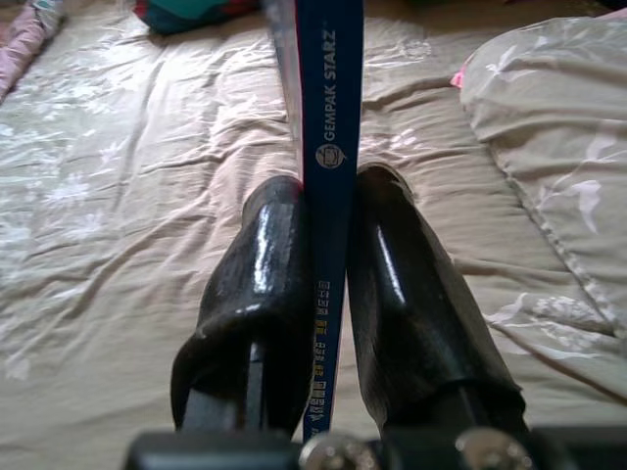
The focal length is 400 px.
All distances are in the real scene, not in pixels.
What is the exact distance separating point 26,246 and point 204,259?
0.285 m

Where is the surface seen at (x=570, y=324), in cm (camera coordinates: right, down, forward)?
(25.0, 8.8, 37.0)

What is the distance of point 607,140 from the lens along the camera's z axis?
39.5 cm

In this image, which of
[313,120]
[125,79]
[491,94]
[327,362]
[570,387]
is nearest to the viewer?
[313,120]

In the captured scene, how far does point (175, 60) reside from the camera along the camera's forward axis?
87.5 centimetres

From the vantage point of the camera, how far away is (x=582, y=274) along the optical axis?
376 millimetres

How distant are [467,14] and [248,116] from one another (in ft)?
1.708

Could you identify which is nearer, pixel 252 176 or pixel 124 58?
pixel 252 176

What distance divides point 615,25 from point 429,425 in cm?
65.1

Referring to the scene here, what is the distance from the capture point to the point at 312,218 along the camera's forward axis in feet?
0.267

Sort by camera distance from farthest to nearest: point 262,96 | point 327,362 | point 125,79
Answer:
point 125,79 → point 262,96 → point 327,362

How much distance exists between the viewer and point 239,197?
1.878 feet

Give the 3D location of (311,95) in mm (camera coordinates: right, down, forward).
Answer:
(0, -23, 65)

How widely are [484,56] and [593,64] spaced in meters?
0.145

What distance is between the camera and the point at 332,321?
0.342 feet

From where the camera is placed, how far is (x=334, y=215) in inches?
3.20

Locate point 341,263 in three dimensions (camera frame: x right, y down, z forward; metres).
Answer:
(0.007, 0.007, 0.090)

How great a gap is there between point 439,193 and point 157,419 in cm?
42.8

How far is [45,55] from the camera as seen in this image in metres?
0.990

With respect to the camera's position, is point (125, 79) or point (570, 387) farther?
point (125, 79)

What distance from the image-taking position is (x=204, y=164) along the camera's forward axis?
63.6 cm

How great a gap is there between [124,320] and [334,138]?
1.539 feet

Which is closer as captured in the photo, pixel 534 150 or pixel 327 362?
pixel 327 362
